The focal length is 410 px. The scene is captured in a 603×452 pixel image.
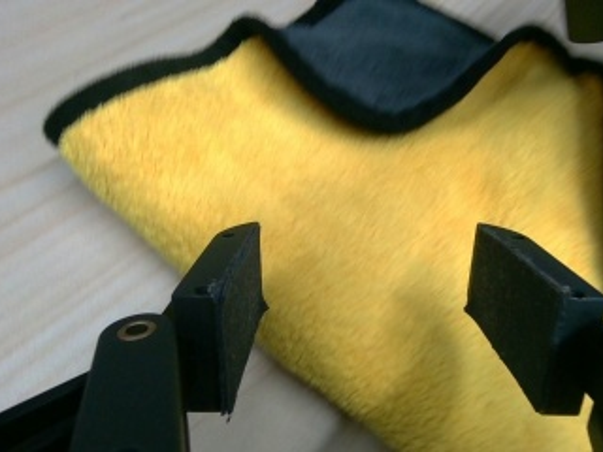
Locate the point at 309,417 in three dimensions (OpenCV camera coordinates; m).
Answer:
(0.002, 0.052, 0.110)

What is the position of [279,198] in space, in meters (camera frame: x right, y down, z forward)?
(-0.007, -0.009, 0.137)

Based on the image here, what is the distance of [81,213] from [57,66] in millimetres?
80

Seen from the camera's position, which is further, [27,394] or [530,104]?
[530,104]

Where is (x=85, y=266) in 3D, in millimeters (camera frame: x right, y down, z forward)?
(-67, 13, 131)

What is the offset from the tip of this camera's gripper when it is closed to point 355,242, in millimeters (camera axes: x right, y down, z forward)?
(-1, -1, 21)

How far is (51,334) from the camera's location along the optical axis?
12.0 centimetres

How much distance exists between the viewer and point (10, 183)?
14.6cm

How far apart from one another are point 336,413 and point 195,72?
127 mm

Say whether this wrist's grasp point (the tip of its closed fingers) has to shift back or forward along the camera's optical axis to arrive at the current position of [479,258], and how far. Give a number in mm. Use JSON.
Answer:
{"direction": "back", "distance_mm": 25}

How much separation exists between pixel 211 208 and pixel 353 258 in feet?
0.154

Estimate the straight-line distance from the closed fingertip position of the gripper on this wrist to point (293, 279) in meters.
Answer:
0.025

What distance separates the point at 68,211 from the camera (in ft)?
0.463

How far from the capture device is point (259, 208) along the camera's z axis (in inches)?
5.26

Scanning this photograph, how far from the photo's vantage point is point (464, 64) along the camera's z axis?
0.184m

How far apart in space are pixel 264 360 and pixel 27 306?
2.80 inches

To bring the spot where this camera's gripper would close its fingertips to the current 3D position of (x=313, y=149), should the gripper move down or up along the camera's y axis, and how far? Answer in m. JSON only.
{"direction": "up", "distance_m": 0.035}

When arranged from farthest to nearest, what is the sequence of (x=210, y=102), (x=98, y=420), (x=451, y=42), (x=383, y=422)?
(x=451, y=42), (x=210, y=102), (x=383, y=422), (x=98, y=420)

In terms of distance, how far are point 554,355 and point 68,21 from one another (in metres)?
0.230

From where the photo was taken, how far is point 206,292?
0.064 m

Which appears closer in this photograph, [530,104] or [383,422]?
[383,422]

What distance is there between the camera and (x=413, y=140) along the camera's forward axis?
0.158m

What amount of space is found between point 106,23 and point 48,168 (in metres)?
0.088

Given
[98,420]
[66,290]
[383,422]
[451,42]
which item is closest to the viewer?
[98,420]

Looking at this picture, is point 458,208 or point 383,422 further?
point 458,208

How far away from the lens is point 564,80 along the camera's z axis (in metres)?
0.174

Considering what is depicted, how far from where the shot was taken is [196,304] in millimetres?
62
